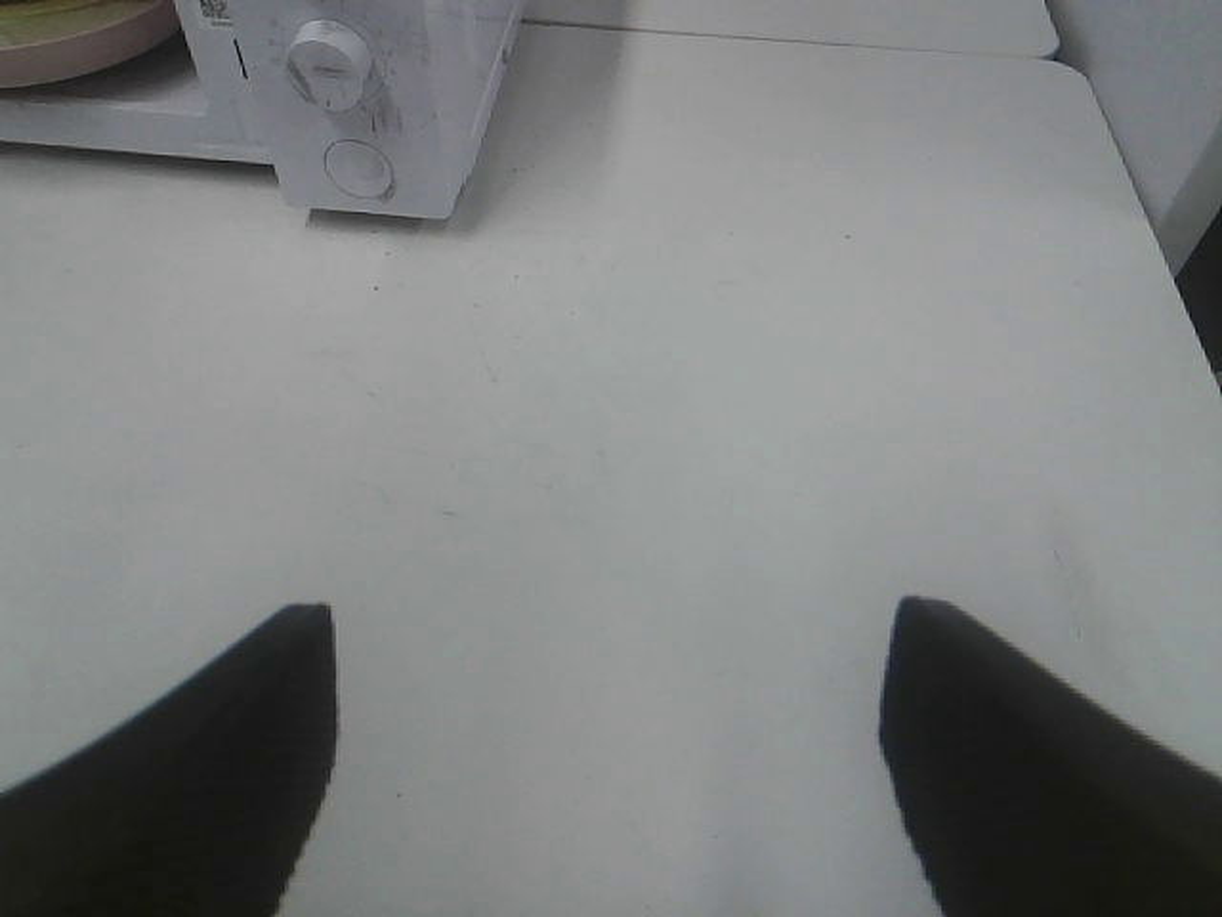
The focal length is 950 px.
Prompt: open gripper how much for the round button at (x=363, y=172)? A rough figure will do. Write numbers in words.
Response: three centimetres

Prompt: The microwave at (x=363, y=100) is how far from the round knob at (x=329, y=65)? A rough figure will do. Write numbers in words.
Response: three centimetres

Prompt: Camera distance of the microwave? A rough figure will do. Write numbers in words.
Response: forty-seven centimetres

